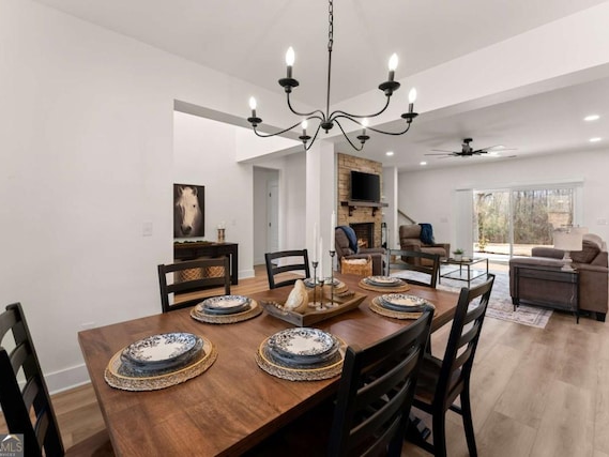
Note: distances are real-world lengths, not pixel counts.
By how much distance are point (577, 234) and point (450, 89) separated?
2.46 m

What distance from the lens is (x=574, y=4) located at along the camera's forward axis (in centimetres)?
197

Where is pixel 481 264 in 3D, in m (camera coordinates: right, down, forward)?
(4.45, 0.92, 7.37)

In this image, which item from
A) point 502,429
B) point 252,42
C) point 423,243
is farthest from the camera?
point 423,243

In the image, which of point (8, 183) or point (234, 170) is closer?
point (8, 183)

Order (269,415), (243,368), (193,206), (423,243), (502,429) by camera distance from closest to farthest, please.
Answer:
(269,415) → (243,368) → (502,429) → (193,206) → (423,243)

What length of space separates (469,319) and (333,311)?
599 millimetres

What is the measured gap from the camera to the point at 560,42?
6.98 ft

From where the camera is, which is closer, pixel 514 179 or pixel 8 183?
pixel 8 183

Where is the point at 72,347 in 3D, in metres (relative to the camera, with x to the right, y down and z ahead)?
(-1.72, 0.88, 2.08)

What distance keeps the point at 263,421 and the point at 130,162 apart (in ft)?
7.54

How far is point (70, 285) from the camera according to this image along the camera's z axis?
206 cm

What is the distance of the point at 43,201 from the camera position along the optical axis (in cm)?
196

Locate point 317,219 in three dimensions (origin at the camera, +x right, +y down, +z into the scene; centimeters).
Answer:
(17, -12, 400)

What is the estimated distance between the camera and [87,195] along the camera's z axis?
212 centimetres

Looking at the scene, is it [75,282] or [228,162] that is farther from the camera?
[228,162]

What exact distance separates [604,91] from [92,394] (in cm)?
575

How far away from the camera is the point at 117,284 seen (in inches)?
89.0

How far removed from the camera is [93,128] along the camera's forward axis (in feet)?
7.03

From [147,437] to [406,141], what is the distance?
5.65 metres

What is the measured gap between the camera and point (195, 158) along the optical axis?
4.93 meters

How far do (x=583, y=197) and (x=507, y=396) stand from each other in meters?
6.48

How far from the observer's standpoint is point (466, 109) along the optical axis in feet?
9.10
